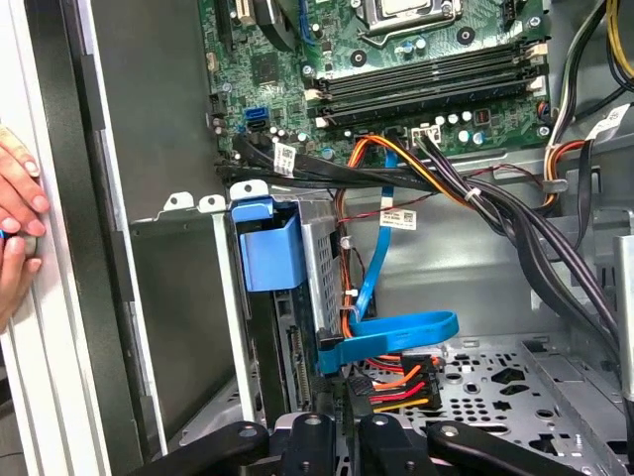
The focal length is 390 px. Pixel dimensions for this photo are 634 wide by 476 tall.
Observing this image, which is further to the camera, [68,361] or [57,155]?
[68,361]

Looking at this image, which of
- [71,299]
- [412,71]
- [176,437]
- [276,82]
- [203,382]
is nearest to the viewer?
[176,437]

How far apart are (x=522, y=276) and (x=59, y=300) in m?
0.429

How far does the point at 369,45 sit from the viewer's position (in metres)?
0.286

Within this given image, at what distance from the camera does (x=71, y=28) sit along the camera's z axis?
0.164 m

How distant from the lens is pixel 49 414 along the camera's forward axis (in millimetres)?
412

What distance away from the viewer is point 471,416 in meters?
0.219

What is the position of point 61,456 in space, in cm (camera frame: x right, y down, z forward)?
(-27.1, 22.7, 41.5)

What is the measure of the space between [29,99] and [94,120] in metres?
0.292

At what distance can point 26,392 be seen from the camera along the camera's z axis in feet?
1.366

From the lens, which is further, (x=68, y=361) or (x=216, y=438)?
(x=68, y=361)

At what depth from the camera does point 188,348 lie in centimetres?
24.2

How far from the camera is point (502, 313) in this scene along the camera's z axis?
30.3 centimetres

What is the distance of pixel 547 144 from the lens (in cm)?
27.0

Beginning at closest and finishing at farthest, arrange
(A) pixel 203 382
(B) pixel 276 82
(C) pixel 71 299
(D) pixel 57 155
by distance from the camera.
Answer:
(D) pixel 57 155 → (A) pixel 203 382 → (B) pixel 276 82 → (C) pixel 71 299

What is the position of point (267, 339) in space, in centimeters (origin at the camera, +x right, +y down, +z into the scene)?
(-2.2, 4.4, 18.0)

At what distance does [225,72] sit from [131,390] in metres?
0.243

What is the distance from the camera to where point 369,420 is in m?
0.112

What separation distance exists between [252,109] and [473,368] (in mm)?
251

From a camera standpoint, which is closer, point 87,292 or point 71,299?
point 87,292

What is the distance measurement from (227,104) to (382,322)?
0.213 meters

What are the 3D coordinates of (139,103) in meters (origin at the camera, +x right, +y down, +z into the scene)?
(-0.100, -0.080, 0.221)

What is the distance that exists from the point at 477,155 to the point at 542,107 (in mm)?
48
